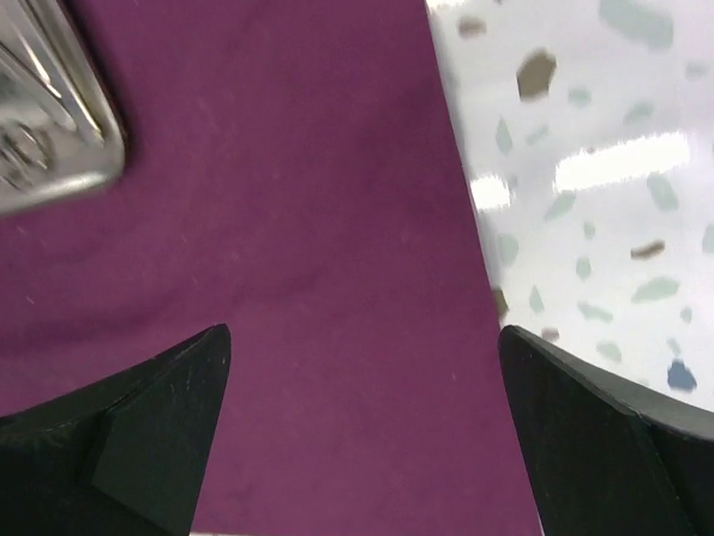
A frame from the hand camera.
A string stretched from the point at [70, 215] to the point at [569, 288] would measure 11.5 inches.
Relative to the camera, the point at [585, 50] sits at a depth of 7.2 inches.
The segment joining the point at [585, 50] and the point at [342, 216] has a length of 5.1 inches.
From the lens, the point at [353, 58] is about 8.1 inches away.
Seen from the camera, the point at [70, 215] lies at a depth of 11.5 inches.
The point at [353, 58] lies at a distance from the point at [514, 260] of about 4.8 inches.
